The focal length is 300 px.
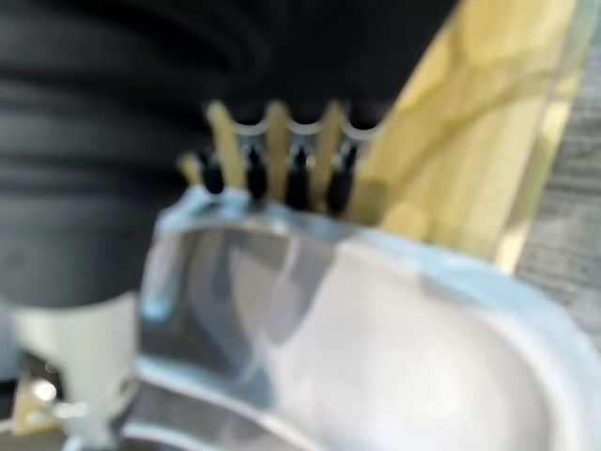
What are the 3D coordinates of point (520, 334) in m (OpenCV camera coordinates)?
(0.064, 0.026, 0.082)

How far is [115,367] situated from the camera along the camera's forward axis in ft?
0.291

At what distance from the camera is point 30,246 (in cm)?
6.2

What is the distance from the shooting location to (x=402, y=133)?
0.528ft

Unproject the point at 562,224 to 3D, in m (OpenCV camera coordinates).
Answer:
(0.306, -0.017, 0.329)

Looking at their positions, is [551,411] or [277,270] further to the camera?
[277,270]

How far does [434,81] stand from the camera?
0.513ft

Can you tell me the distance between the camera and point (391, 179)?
0.531 ft

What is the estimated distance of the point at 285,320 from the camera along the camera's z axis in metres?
0.157

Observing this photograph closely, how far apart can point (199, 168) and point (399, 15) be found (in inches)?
3.66

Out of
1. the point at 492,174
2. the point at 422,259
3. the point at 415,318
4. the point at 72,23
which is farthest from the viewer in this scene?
the point at 492,174

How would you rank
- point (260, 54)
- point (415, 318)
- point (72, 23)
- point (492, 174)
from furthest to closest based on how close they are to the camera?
1. point (492, 174)
2. point (415, 318)
3. point (260, 54)
4. point (72, 23)

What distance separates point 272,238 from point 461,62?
132 millimetres

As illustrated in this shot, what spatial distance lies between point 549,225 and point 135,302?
426mm

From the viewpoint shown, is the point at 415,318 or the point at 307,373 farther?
the point at 307,373

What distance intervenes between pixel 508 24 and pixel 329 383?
19.9 centimetres

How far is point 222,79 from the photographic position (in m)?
0.062

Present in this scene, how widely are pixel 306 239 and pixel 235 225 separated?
40 millimetres

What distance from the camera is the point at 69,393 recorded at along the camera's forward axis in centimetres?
8.6

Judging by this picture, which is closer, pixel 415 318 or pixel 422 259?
pixel 422 259

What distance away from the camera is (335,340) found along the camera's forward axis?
14.7 centimetres

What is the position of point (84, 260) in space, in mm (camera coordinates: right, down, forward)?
(-46, 5, 67)

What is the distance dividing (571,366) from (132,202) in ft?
0.395
